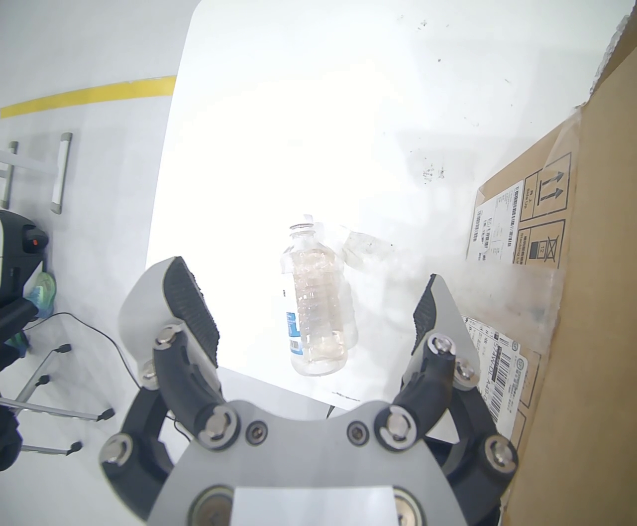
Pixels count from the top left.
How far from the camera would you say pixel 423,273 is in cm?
28.2
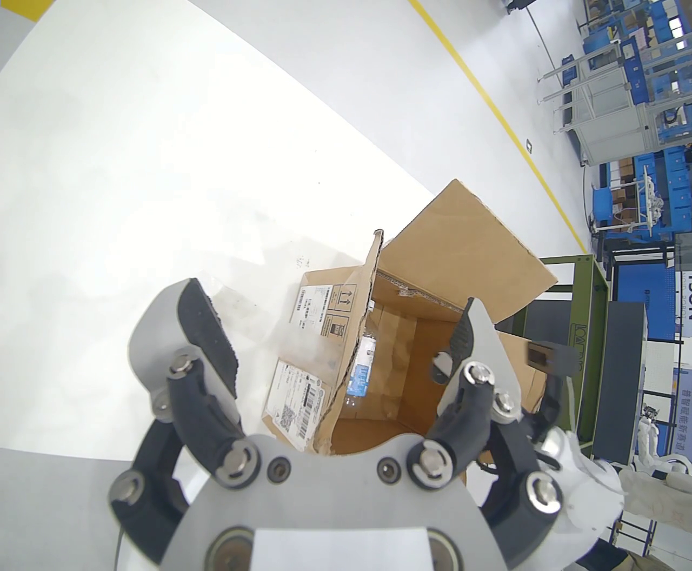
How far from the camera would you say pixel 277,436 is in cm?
32.8
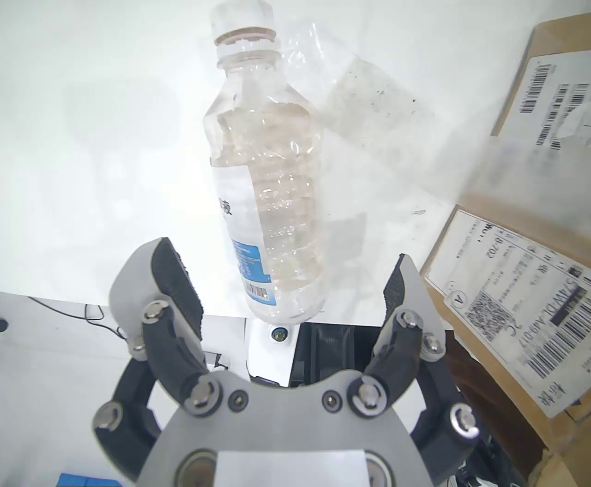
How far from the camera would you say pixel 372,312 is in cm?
25.4
